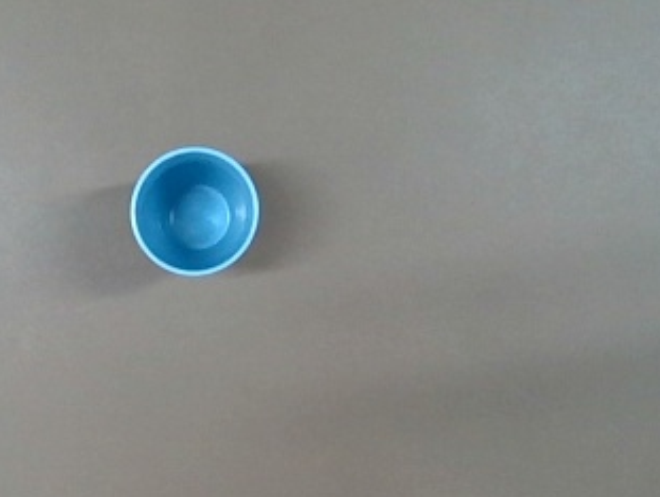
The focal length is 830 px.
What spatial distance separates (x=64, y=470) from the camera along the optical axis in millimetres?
590

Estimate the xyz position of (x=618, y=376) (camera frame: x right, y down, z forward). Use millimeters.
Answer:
(218, 100, 660)

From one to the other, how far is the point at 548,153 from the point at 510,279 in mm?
96

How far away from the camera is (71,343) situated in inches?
23.26

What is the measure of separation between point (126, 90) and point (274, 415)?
0.264 metres

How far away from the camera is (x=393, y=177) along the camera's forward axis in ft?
2.071

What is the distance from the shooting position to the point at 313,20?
2.039ft

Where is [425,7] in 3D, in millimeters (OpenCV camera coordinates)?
(66, -172, 635)

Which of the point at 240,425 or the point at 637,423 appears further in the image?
the point at 637,423

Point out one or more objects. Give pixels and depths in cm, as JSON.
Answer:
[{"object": "blue cup", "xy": [198, 213], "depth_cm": 60.4}]

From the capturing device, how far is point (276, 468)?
61.7cm

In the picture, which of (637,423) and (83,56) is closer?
(83,56)

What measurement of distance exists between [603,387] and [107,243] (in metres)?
0.393

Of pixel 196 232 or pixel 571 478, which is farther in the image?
pixel 571 478

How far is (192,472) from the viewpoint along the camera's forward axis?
23.84 inches

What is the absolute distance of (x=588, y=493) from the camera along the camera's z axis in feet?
2.154

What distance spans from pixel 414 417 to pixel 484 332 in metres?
0.083

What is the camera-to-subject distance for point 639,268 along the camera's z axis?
2.171 ft
